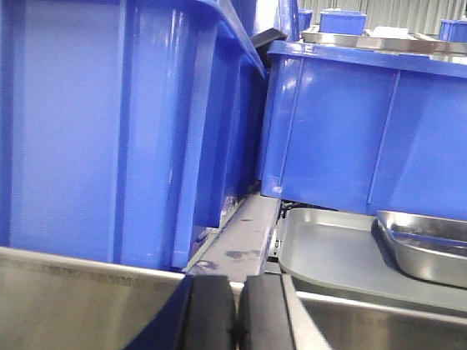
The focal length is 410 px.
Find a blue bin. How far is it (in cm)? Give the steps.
Location: (372, 131)
Endpoints: (382, 209), (394, 55)
Size in the image = √((394 - 382)² + (209 - 55)²) = 154 px
Physical size ≈ 16.4 cm
Depth = focal length × physical size / size in the image = 410 × 16.4 / 154 = 43.7 cm
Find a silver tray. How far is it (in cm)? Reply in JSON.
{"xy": [465, 257], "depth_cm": 29.5}
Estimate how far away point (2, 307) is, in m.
0.222
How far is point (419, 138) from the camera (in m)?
0.444
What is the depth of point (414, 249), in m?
0.307
